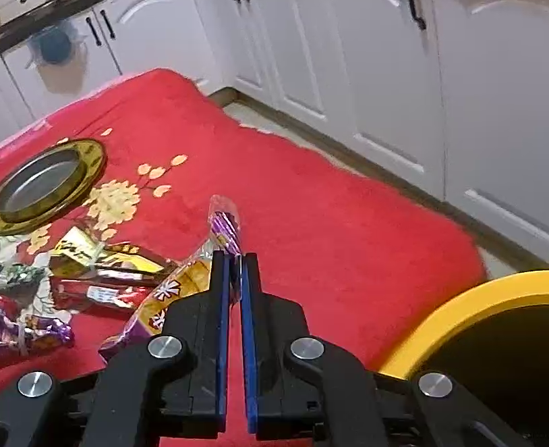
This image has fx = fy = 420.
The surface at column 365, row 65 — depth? Maybe 914 mm.
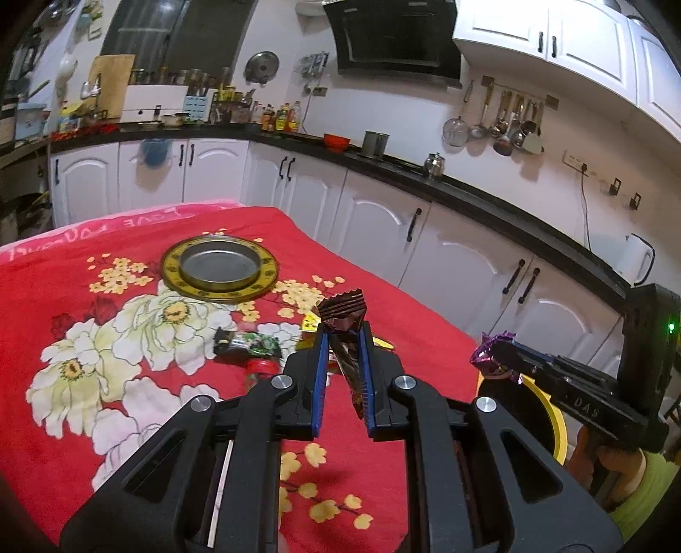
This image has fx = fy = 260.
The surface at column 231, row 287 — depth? Maybe 348 mm.
